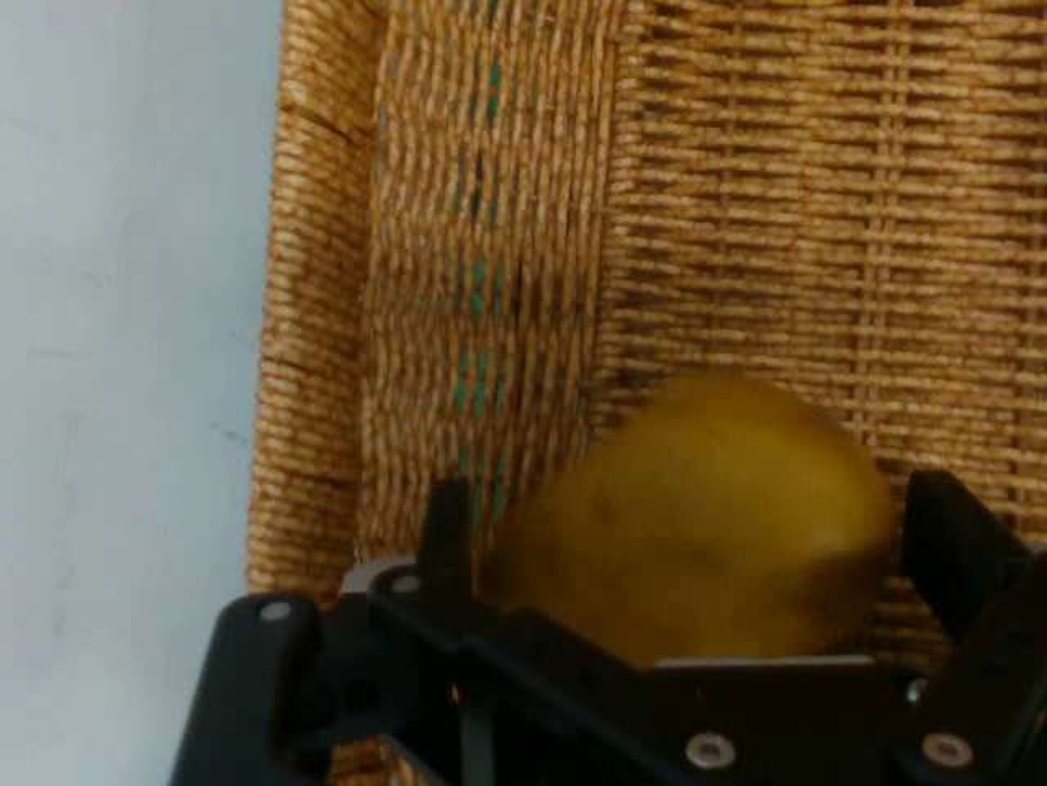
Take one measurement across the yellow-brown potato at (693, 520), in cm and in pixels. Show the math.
Physical size ≈ 5.5 cm
Edge pixels: (573, 468), (873, 599)
Apparent size = sqrt((873 - 573)^2 + (599 - 468)^2) = 327 px
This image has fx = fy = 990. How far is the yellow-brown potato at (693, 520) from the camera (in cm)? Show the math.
Distance = focal length * physical size / apparent size = 990 * 5.5 / 327 = 16.7 cm
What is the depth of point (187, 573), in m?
0.285
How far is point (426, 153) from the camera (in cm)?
21.0
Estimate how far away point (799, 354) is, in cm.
21.2
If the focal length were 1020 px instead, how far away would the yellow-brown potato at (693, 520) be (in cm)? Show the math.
Distance = focal length * physical size / apparent size = 1020 * 5.5 / 327 = 17.2 cm
